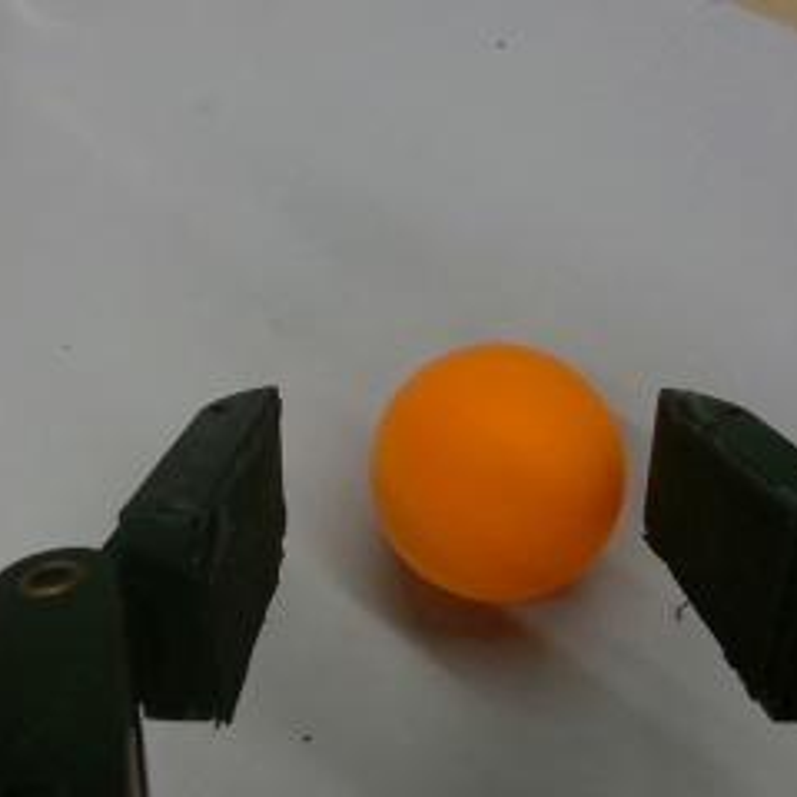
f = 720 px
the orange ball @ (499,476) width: 1.4 inches.
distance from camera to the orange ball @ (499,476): 3.9 inches.
